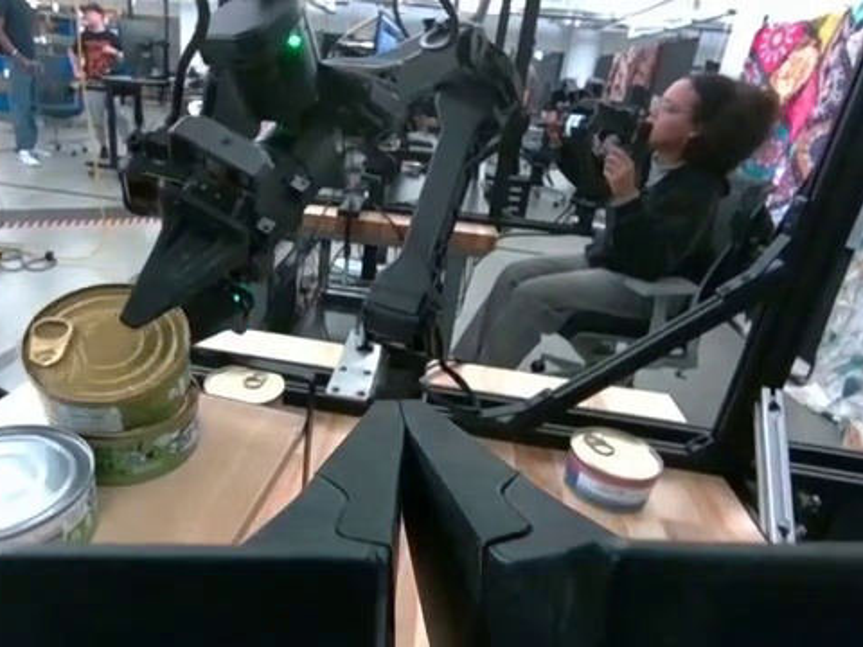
[request] How far in front of the end effector tip, along its axis, is the gold-lidded can at column 146, row 452?
a: 35.1 cm b: 71.0 cm c: 143.5 cm d: 17.4 cm
[reply] d
[request] Please say whether the gold-lidded can at column 146, row 452 lies to the right of the robot's hand.
a: Yes b: No
[reply] b
[request] Does the hand have to go higher or lower in its camera image to point at the gold-lidded can at column 146, row 452?
a: down b: up
[reply] a
